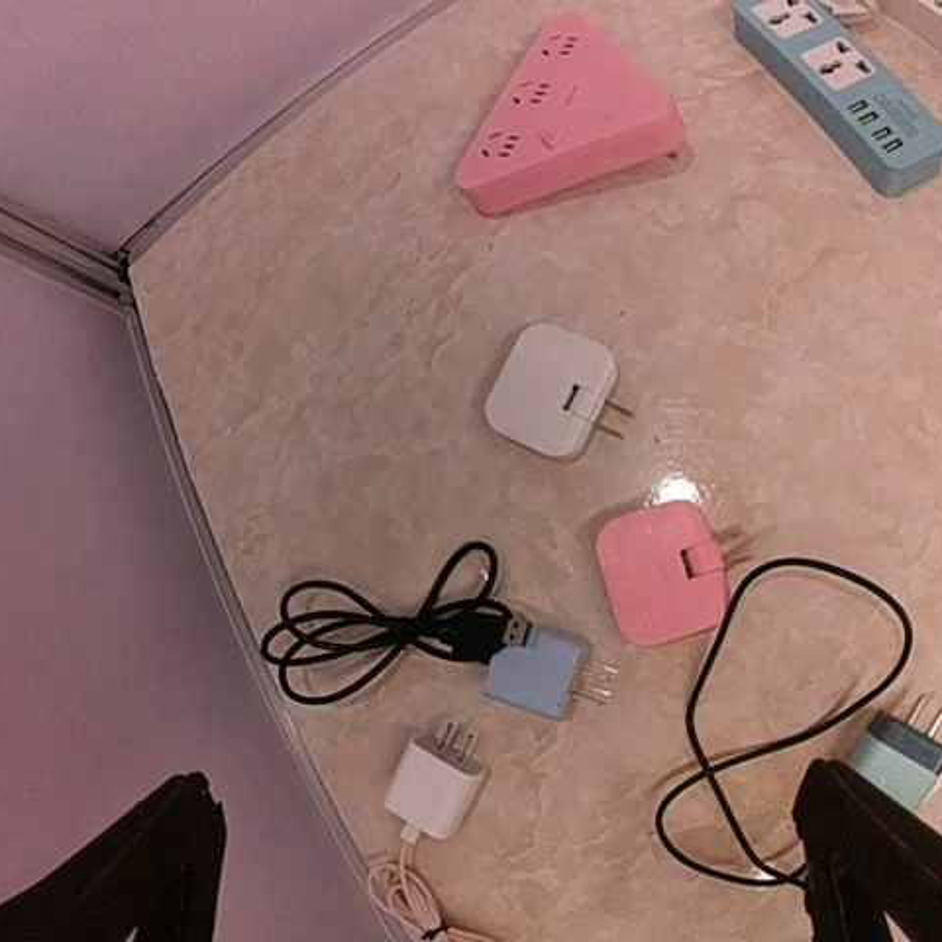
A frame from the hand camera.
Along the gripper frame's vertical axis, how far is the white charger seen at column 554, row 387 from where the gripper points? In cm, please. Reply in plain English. The up/down offset of the white charger seen at column 554, row 387 from the tool axis, in the tool frame, is 3.1 cm down.
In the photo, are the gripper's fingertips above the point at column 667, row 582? No.
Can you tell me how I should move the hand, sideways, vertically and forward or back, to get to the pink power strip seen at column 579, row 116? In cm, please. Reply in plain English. I can touch the pink power strip seen at column 579, row 116 with my fingertips by moving 4.7 cm to the right, 11.1 cm up and 34.2 cm forward.
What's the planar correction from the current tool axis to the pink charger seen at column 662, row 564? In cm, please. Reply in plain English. To center the pink charger seen at column 662, row 564 on the tool axis, the gripper moves 8.0 cm to the right and 9.6 cm down.
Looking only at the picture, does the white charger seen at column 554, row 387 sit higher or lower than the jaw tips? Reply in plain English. The white charger seen at column 554, row 387 is higher in the picture.
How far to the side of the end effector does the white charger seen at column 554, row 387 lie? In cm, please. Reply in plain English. Compared with the fingertips, the white charger seen at column 554, row 387 sits off to the side by 3.0 cm to the right.
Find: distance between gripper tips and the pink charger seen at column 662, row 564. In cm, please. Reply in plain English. The pink charger seen at column 662, row 564 sits 24.5 cm from the gripper's fingertips.
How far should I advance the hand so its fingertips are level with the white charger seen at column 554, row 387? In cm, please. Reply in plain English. Depth-wise, along the approach, the white charger seen at column 554, row 387 lies in front of the fingers by 28.0 cm.
